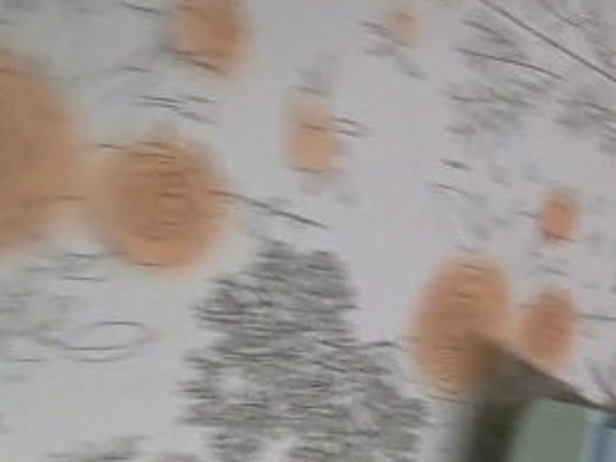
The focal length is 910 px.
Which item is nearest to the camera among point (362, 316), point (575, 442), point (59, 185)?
point (59, 185)

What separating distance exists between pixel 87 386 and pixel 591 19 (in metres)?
0.196

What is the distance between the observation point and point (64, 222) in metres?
0.189

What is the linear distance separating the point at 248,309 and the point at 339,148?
0.153ft

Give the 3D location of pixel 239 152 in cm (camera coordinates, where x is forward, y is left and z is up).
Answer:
(21.3, 1.5, 1.8)

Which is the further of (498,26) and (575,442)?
(575,442)

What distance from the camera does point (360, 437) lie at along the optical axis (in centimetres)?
24.5

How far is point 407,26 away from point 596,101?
0.090 meters

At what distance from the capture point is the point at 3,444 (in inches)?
7.33

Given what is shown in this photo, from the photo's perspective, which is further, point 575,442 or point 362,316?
point 575,442

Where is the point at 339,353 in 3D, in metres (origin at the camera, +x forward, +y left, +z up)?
(0.238, -0.009, -0.032)

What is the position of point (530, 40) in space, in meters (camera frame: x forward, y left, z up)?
(0.272, -0.068, 0.058)

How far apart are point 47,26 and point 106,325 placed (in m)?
0.061

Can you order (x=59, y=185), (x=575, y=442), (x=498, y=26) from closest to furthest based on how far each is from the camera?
1. (x=59, y=185)
2. (x=498, y=26)
3. (x=575, y=442)

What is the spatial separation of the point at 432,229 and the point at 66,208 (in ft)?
0.346

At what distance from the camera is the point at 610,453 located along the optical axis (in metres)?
0.304

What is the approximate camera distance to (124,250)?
19.8 centimetres

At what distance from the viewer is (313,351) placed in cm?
23.2

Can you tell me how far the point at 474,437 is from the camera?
0.275 meters

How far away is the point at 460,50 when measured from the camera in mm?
255

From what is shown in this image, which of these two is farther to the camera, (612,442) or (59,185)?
(612,442)

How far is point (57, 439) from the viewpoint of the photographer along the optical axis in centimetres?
19.3
